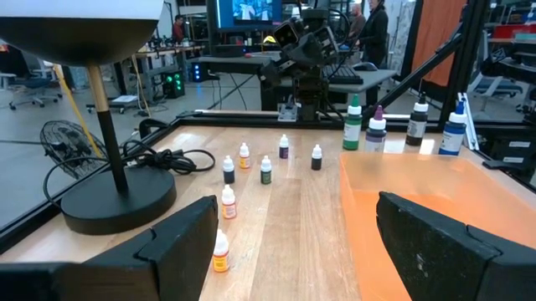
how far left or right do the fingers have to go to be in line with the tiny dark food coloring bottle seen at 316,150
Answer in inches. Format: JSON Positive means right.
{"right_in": 3.1}
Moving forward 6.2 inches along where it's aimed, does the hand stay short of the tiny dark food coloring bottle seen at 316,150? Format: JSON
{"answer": true}
